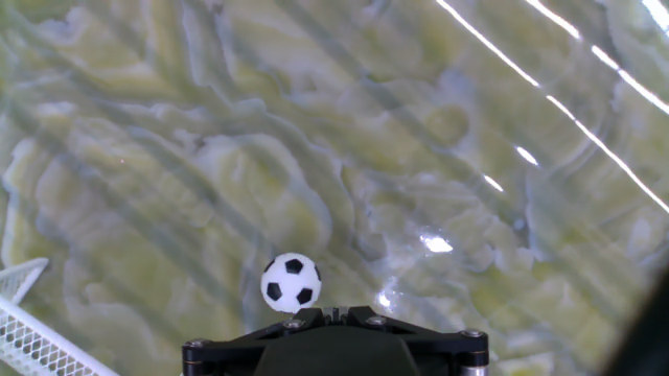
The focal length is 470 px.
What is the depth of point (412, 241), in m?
0.302
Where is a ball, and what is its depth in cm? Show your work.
Position in the image: (291, 275)
Endpoints: (261, 283), (321, 283)
Size in pixels = 321 - 261 = 60 px
Physical size ≈ 3.5 cm
Depth = focal length * physical size / size in pixels = 470 * 3.5 / 60 = 27.4 cm
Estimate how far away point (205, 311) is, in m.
0.298
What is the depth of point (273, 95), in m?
0.291
